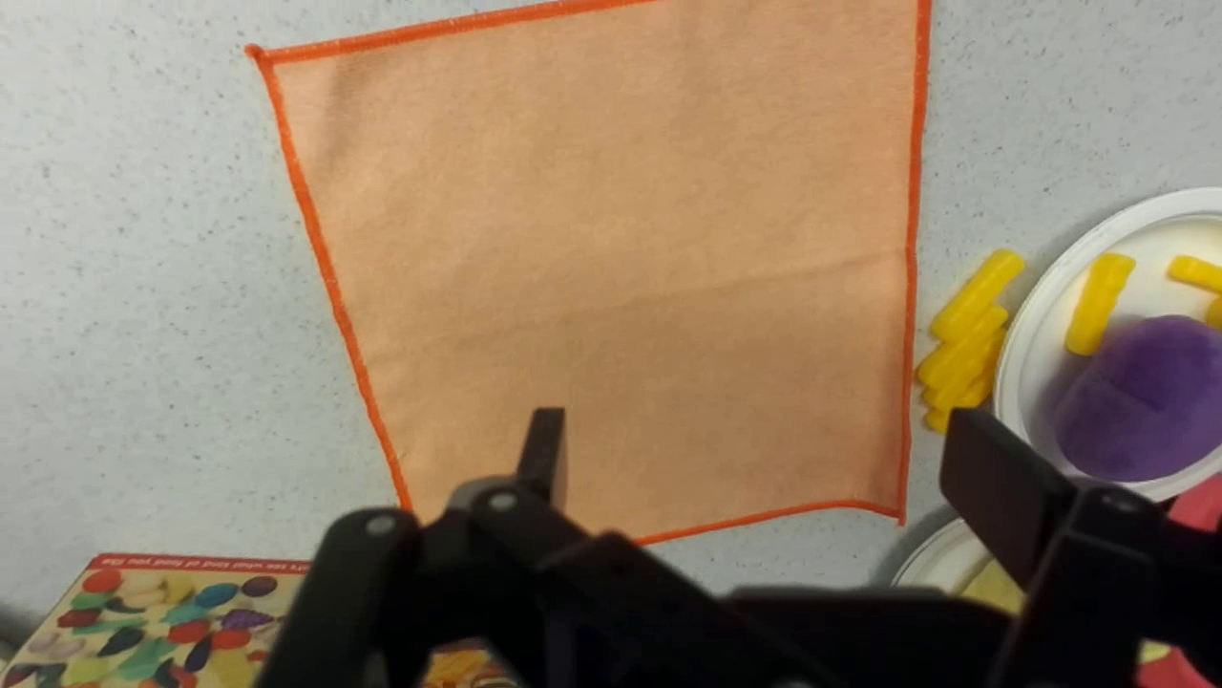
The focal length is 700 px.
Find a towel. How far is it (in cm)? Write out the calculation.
Pixel: (621, 247)
Edges: (321, 271), (914, 271)
Size in pixels = 914 − 321 = 593 px
True size ≈ 28.3 cm
Distance = focal length × true size / size in pixels = 700 × 28.3 / 593 = 33.4 cm
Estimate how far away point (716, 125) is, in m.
0.311
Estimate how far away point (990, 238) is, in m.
0.347
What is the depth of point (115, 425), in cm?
33.9
